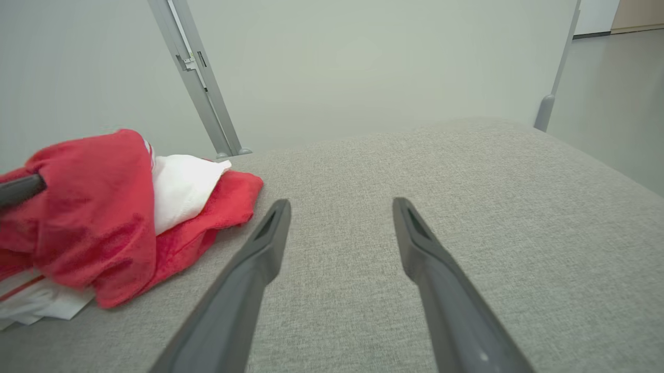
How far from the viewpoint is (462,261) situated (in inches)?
7.56

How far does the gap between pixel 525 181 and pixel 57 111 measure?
0.994 metres

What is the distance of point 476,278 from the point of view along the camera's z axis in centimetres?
18.0

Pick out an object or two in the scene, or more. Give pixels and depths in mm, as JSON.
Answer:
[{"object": "garment", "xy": [104, 206], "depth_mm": 176}]

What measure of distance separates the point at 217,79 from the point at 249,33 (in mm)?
138

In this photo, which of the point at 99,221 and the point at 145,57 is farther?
the point at 145,57

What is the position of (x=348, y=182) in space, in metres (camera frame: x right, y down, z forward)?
(0.019, -0.004, 0.294)

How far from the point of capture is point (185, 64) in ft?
1.996

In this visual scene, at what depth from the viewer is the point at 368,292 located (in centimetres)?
18.1

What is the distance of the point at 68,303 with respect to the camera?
191mm

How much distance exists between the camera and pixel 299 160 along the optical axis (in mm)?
362

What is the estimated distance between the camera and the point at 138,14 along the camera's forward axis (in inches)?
21.28

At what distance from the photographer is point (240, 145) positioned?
742 millimetres

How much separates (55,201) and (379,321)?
0.733ft

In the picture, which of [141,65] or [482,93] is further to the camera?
[482,93]

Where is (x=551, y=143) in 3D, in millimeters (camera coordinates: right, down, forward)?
(285, -55, 324)

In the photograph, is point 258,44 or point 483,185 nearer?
point 483,185

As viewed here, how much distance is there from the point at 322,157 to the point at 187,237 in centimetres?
20.3
